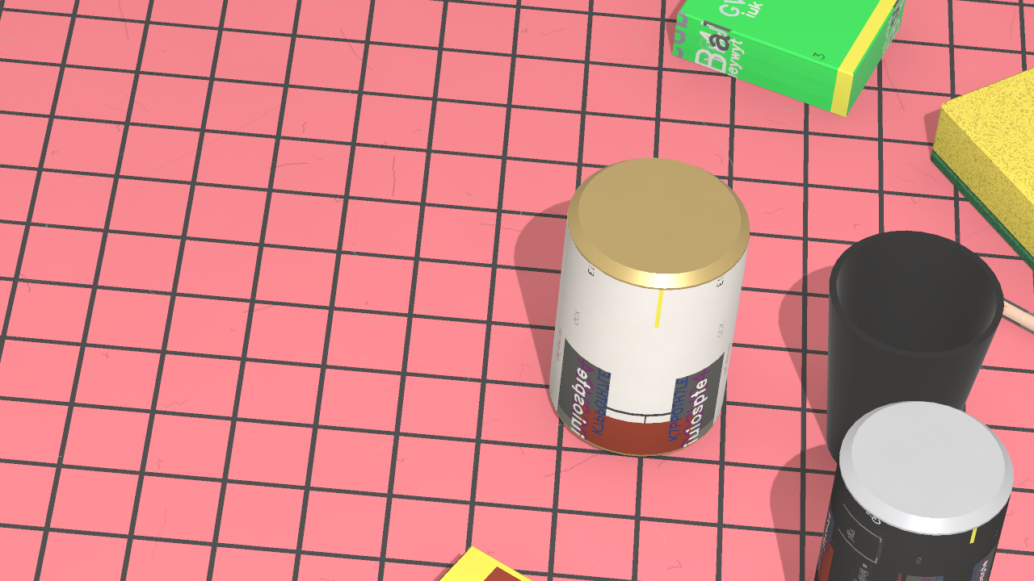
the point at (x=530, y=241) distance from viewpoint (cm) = 159
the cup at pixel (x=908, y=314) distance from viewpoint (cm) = 150
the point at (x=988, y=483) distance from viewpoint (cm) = 135
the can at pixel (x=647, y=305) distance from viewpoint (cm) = 144
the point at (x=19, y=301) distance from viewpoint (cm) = 154
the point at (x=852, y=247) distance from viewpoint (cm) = 147
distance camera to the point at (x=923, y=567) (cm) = 135
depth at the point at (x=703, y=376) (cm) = 148
